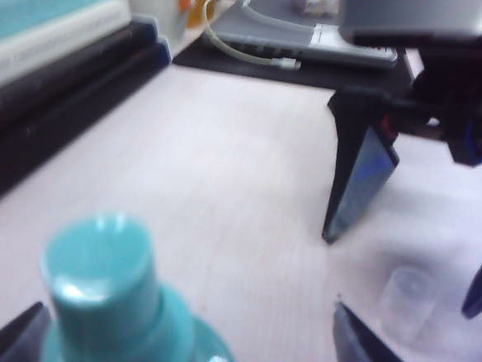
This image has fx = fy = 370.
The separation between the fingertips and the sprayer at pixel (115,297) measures 5.0 centimetres.
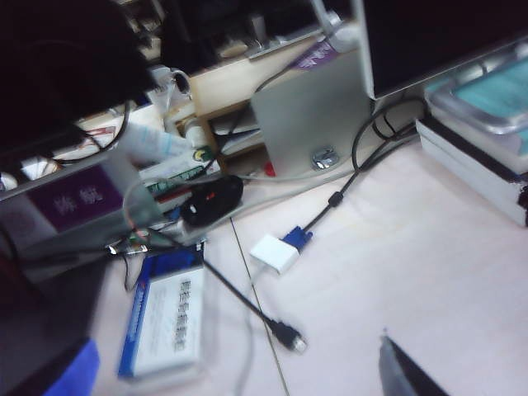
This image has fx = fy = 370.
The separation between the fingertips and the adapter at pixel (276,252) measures 41.6 centimetres.
